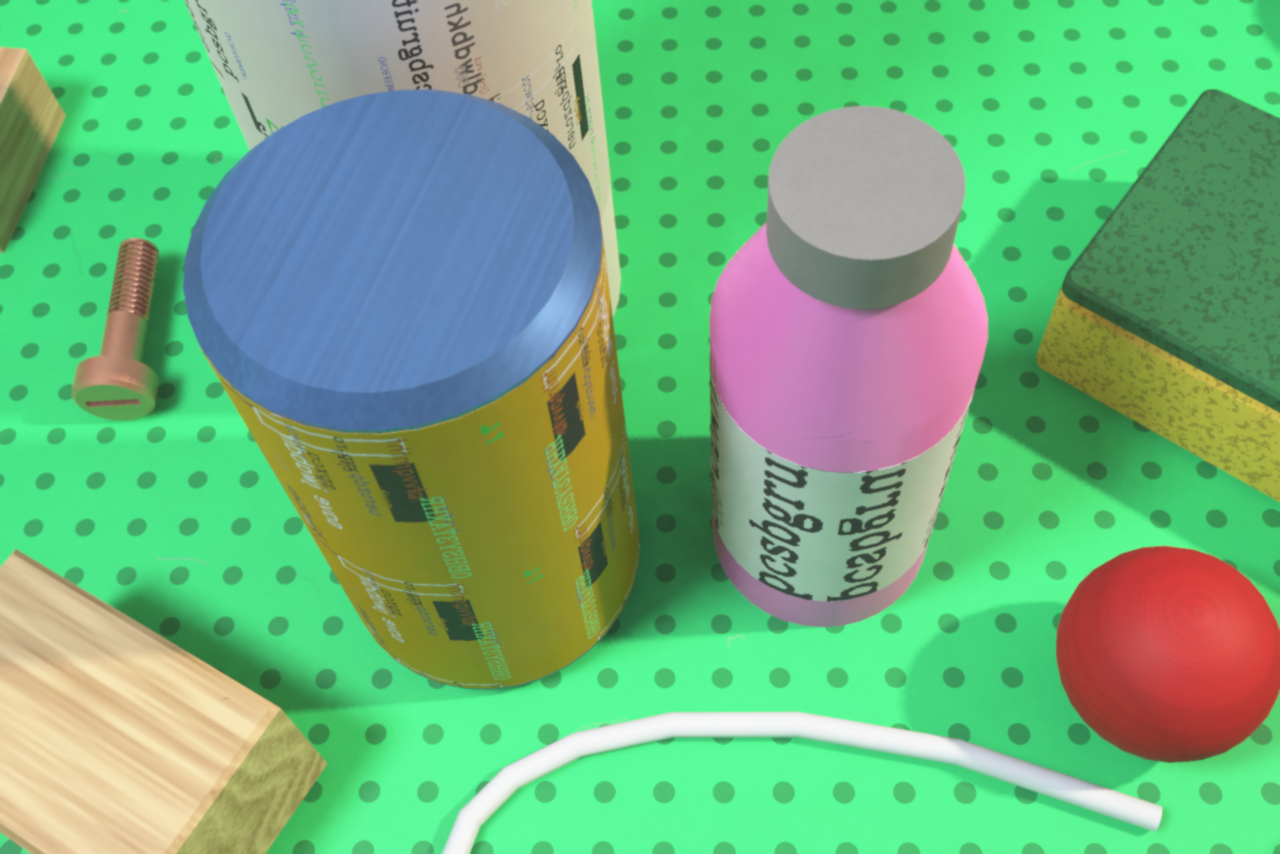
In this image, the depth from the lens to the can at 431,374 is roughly 8.1 in.
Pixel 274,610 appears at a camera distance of 12.7 in.
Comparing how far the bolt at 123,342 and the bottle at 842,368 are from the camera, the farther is the bolt.
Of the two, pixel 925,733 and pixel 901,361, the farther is pixel 925,733.
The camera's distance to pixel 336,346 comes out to 8.2 in.
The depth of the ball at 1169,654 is 10.4 in.
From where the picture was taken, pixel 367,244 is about 8.6 in away.
